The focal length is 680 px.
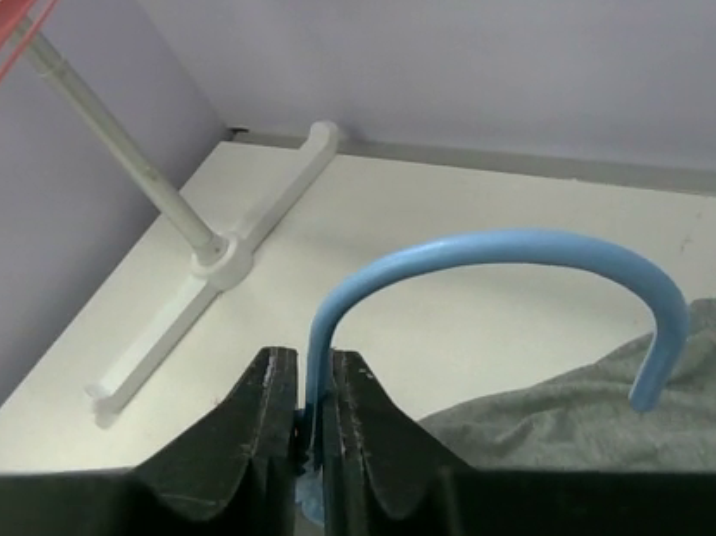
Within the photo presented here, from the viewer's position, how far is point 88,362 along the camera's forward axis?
2.253ft

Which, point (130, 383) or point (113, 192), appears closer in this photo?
point (130, 383)

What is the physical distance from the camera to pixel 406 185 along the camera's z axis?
63.9 cm

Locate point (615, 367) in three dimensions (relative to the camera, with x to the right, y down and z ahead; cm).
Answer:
(15.3, 6.0, 41.6)

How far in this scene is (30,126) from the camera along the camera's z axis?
713mm

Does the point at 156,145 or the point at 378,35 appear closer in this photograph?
the point at 378,35

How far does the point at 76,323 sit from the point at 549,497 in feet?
2.58

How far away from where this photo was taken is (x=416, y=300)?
0.54 meters

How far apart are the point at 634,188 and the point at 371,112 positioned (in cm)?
28.2

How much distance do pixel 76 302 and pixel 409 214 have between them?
17.03 inches

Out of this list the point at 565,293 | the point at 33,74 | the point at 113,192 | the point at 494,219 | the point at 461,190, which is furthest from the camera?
the point at 113,192

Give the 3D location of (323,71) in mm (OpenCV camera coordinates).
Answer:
(-35, -199, 686)

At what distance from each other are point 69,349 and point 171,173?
260 mm

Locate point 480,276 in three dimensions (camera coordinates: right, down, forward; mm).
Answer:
(93, 7, 529)

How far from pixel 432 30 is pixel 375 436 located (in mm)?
516

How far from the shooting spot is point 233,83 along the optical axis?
805mm

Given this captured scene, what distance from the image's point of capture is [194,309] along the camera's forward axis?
646 mm

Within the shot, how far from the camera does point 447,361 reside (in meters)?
0.49

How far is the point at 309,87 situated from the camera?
724mm

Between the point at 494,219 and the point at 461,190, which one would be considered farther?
the point at 461,190

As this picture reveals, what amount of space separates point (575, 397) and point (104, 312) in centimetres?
52.1

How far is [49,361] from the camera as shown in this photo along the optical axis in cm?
72.3

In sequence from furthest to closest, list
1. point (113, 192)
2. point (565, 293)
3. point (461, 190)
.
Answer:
point (113, 192) → point (461, 190) → point (565, 293)
